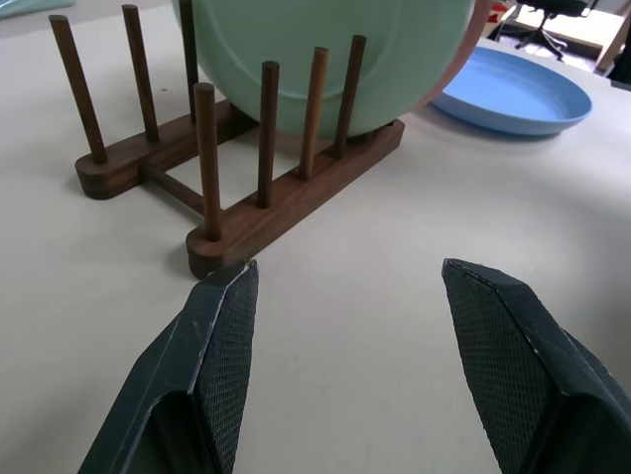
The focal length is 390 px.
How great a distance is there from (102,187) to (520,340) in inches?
9.26

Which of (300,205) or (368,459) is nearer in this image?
(368,459)

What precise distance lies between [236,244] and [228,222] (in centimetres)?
1.7

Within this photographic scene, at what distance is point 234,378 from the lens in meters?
0.08

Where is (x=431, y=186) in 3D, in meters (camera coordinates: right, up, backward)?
(0.087, 0.038, -0.295)

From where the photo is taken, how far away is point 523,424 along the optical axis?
67 mm

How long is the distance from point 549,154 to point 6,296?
413 mm

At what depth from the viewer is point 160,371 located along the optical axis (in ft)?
0.21

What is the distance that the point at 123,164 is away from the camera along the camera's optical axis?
23.8cm

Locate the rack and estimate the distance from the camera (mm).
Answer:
(246, 223), 214 mm

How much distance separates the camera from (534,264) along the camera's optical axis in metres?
0.24

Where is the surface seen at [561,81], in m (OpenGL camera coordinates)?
(0.284, 0.179, -0.448)

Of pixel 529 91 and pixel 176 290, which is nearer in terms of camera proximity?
pixel 176 290

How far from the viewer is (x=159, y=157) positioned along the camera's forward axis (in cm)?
25.5

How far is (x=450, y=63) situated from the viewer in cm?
24.4

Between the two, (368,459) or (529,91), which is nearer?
(368,459)

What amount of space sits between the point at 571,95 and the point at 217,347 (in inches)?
19.67

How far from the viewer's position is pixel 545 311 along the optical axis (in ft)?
0.23
